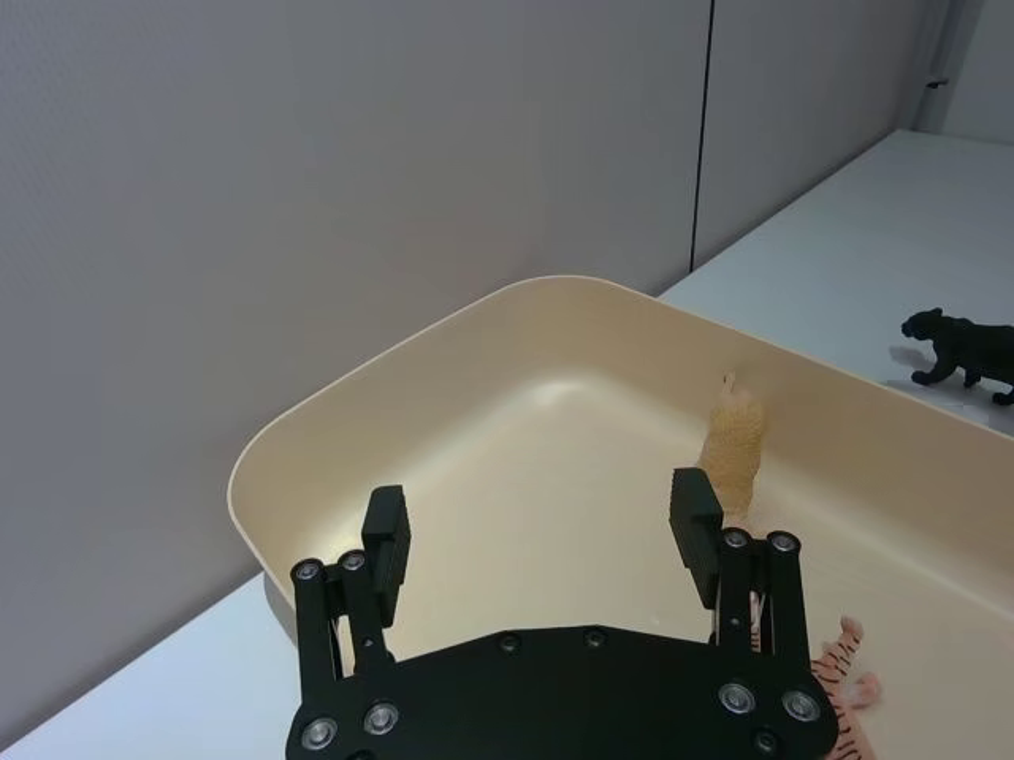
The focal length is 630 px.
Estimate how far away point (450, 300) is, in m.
0.354
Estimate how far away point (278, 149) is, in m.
0.251
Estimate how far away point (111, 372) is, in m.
0.240
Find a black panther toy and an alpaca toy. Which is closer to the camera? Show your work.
Black panther toy: at (979, 349), depth ≈ 36.3 cm
Alpaca toy: at (731, 455), depth ≈ 29.1 cm
Compare the depths: 29.1 < 36.3
Closer to the camera: alpaca toy
